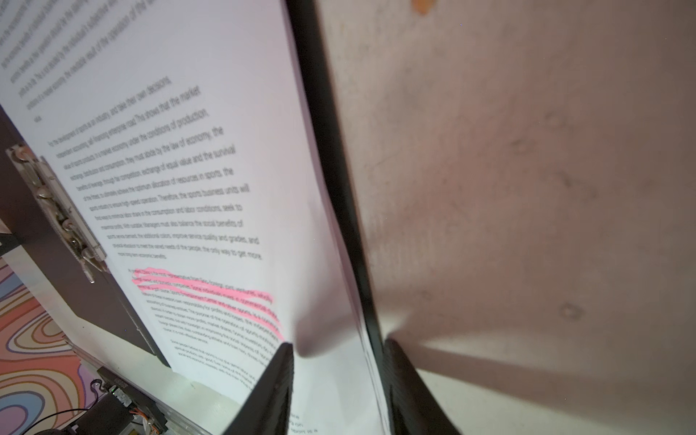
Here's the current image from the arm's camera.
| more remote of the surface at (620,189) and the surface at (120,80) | The surface at (120,80). |
